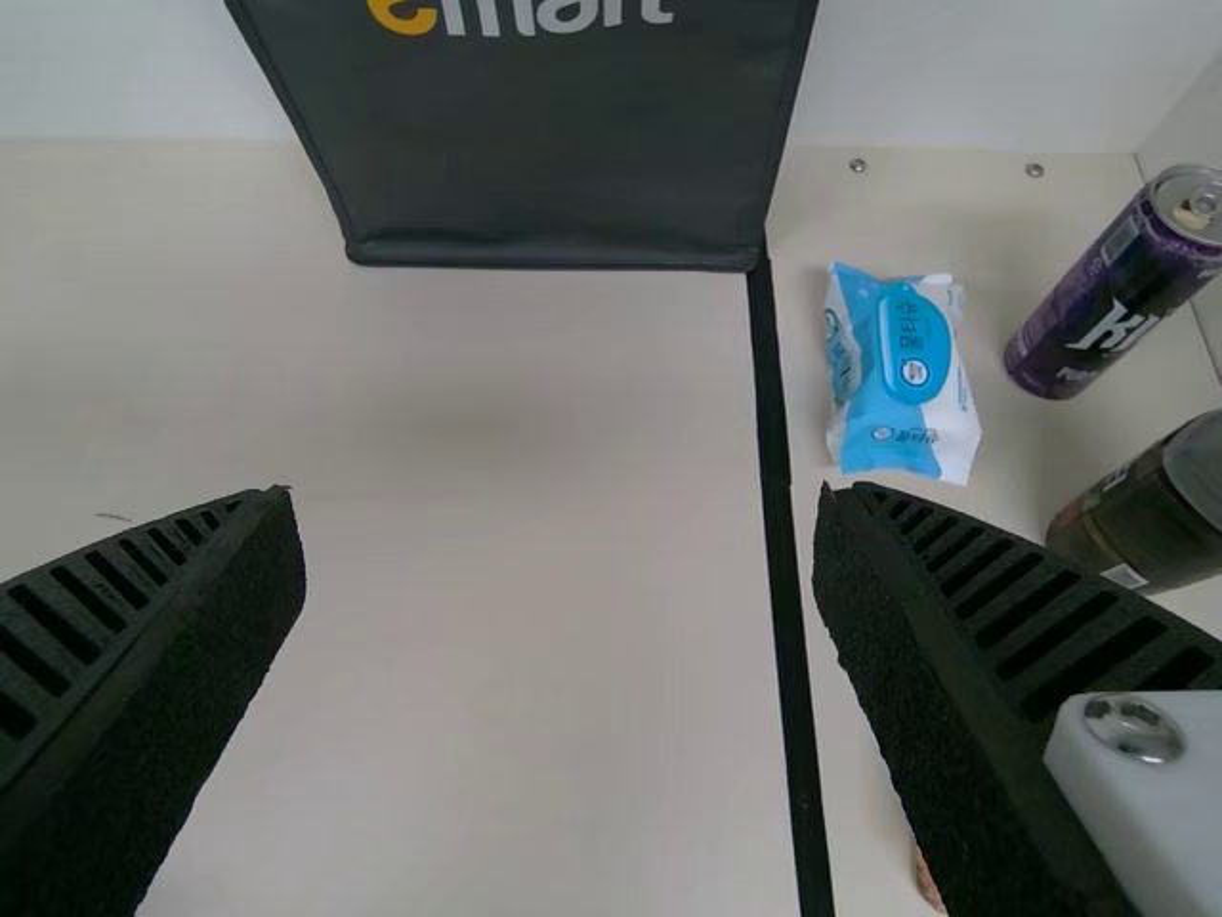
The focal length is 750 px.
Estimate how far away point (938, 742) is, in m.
0.075
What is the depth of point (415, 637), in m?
0.430
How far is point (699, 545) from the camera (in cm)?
45.6
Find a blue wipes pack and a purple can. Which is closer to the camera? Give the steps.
Blue wipes pack: pixel (902, 396), depth ~ 44.0 cm
Purple can: pixel (1156, 256), depth ~ 38.5 cm
Depths: 38.5 < 44.0
Answer: purple can
